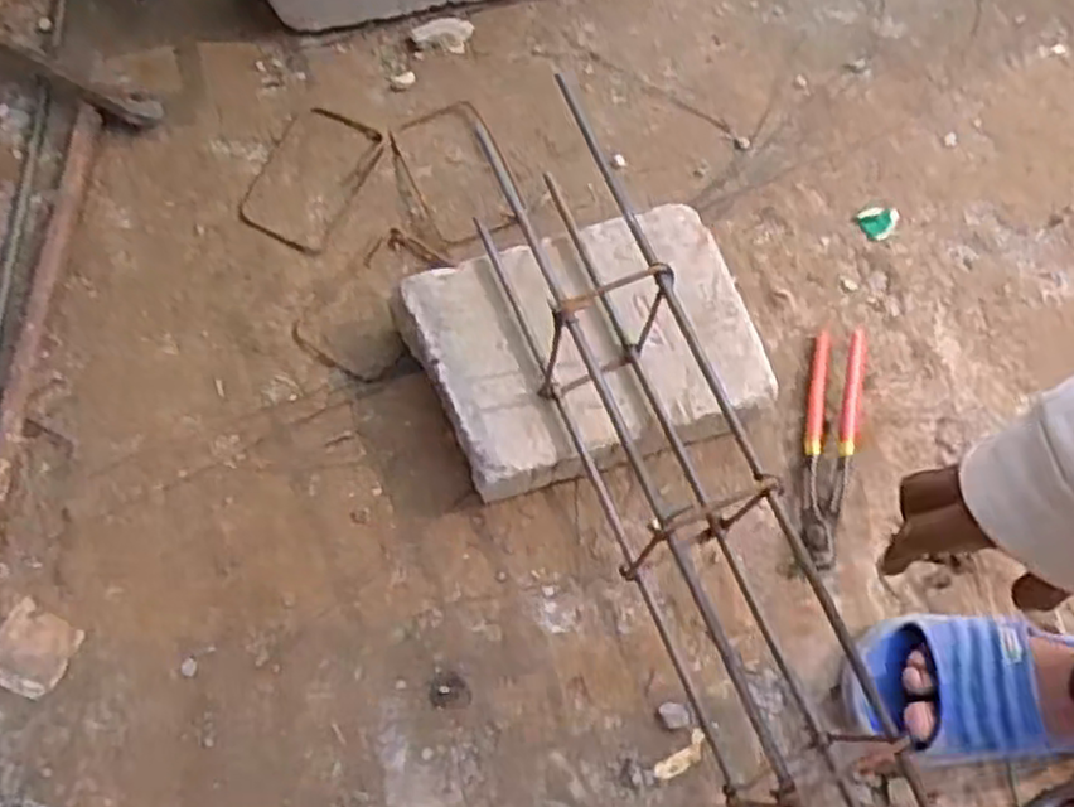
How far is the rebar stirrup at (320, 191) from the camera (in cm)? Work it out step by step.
Endpoints: (348, 117), (272, 239)
Actual size ≈ 13.6 cm
Apparent size = √((348 - 272)² + (239 - 117)²) = 144 px
Focal length ≈ 980 px
Depth = focal length · actual size / apparent size = 980 · 13.6 / 144 = 92.6 cm
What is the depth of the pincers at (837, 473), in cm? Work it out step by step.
Endpoints: (852, 332), (824, 570)
Actual size ≈ 21.1 cm
Apparent size = √((852 - 824)² + (570 - 332)²) = 240 px
Depth = focal length · actual size / apparent size = 980 · 21.1 / 240 = 86.2 cm
